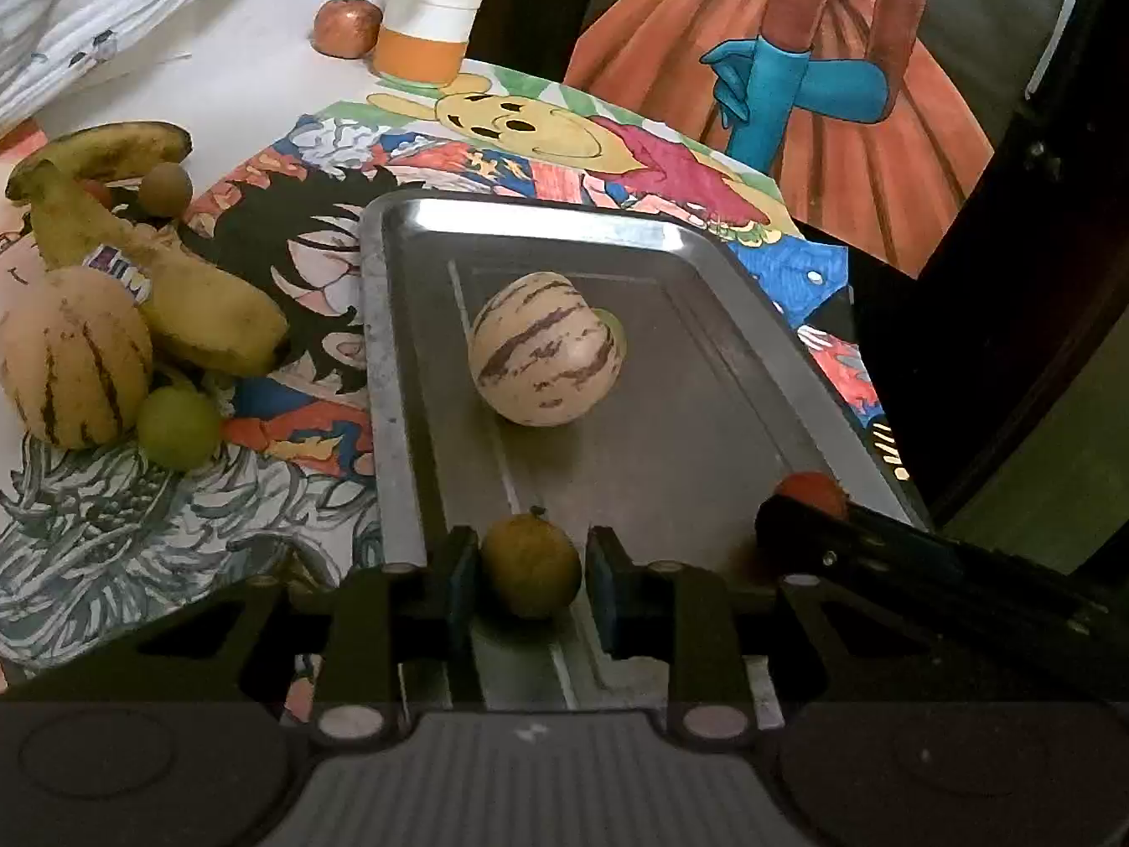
Identify the smaller object in real life: the striped melon or the small brown fruit at (532, 565).
The small brown fruit
Ignoring horizontal offset, is the striped melon down or up from the small brown fruit at (532, 565) in the frame?
Up
Toward the small brown fruit at (532, 565) in the image: is the metal tray at (394, 347) moved up or down?
Down
Should the metal tray at (394, 347) be slid right or left to be centred horizontally, assuming the camera doesn't move?
Right
